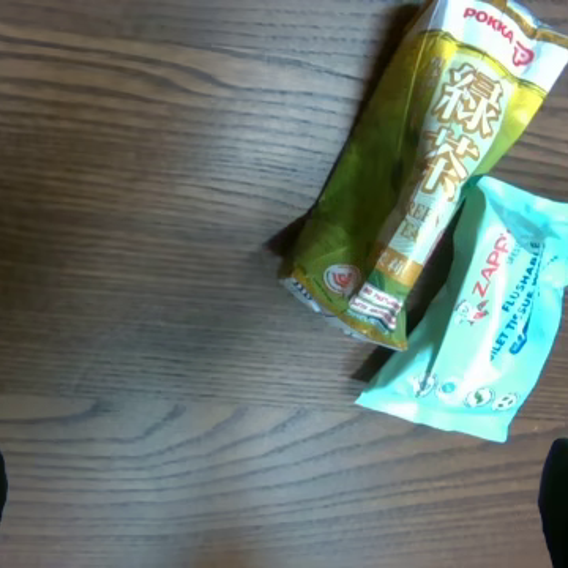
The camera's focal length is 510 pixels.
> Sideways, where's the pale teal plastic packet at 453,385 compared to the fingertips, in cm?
Something like 8.7 cm to the right.
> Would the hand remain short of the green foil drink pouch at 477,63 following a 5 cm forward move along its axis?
Yep
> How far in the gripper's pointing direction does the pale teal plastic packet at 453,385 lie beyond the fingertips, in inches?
The pale teal plastic packet at 453,385: 4.7 in.
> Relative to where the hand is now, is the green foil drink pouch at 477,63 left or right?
Going by the photo, right.
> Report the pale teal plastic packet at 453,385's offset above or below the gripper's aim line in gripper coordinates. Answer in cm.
You'd move 7.1 cm down.
